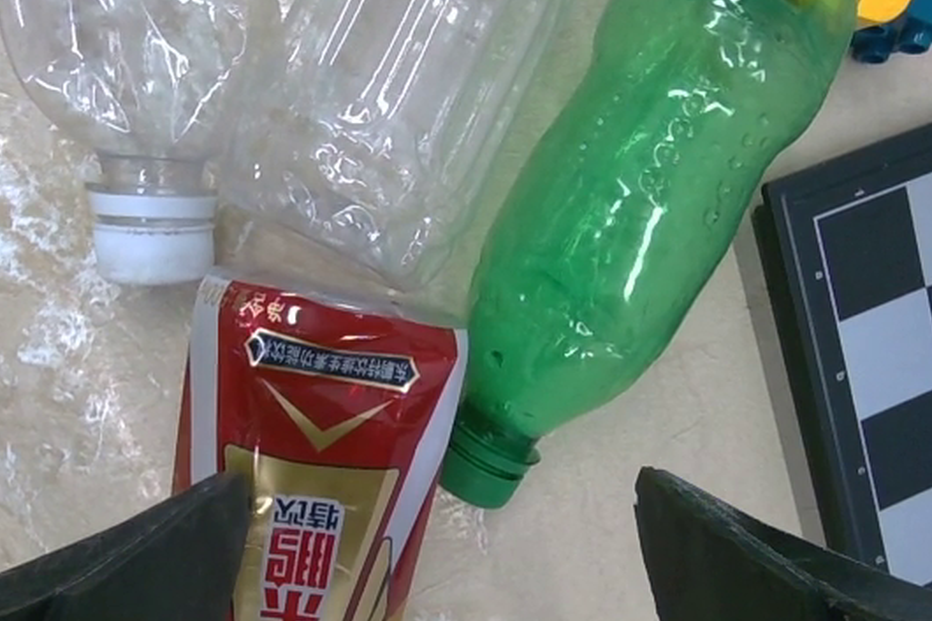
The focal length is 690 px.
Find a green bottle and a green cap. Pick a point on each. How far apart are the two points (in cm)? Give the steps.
Green bottle: pixel (716, 62), depth ≈ 16.4 cm
Green cap: pixel (482, 472), depth ≈ 20.1 cm
Gap across the image ≈ 11.5 cm
Depth gap = 20.1 - 16.4 = 3.7 cm
Straight-line distance = √(gap across the image² + depth gap²) = √(11.5² + 3.7²) = 12.1 cm
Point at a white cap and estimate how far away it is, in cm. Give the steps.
Location: (166, 247)
Edges: (94, 236), (212, 240)
Size in pixels = √((212 - 94)² + (240 - 236)²) = 118 px
True size ≈ 2.8 cm
Distance = focal length · true size / size in pixels = 690 · 2.8 / 118 = 16.4 cm
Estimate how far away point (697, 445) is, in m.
0.246
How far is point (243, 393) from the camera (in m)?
0.149
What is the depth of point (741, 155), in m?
0.171
